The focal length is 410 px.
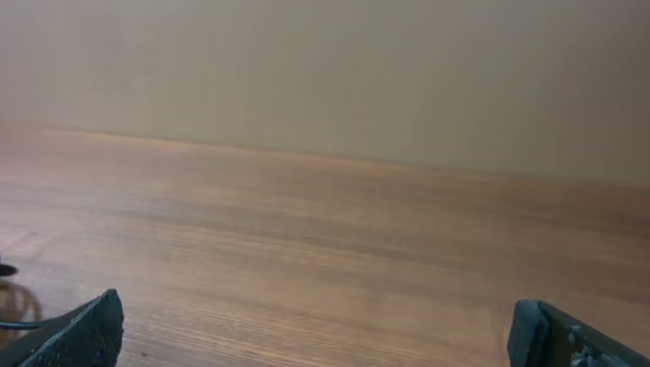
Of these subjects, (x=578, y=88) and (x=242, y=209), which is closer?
(x=242, y=209)

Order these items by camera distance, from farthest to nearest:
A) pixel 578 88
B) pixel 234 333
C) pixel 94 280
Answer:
1. pixel 578 88
2. pixel 94 280
3. pixel 234 333

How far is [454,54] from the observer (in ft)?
1.809

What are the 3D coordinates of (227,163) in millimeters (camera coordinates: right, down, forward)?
(-148, -30, 621)

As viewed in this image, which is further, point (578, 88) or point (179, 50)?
point (179, 50)

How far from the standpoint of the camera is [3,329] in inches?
12.91

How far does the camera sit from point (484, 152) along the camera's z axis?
1.979 ft

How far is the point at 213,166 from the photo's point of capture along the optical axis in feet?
2.002

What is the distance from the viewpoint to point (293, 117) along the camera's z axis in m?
0.641

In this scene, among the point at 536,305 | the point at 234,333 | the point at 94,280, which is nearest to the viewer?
the point at 536,305

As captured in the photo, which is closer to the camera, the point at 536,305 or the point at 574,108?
the point at 536,305

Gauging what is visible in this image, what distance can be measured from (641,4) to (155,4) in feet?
2.126

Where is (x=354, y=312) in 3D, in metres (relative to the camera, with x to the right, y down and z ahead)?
(0.025, 0.110, 0.356)

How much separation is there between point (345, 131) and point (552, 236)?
1.029 ft

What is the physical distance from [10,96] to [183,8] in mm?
397

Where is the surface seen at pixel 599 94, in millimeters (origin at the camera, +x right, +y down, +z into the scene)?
(362, -117, 536)

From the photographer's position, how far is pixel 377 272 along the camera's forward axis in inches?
15.88

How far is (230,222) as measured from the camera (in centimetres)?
47.6

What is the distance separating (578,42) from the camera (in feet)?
1.690

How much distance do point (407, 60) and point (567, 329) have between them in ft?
1.746

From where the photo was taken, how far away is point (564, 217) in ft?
1.643

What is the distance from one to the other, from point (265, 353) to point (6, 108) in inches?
29.24

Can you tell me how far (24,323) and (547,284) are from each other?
45.5 centimetres
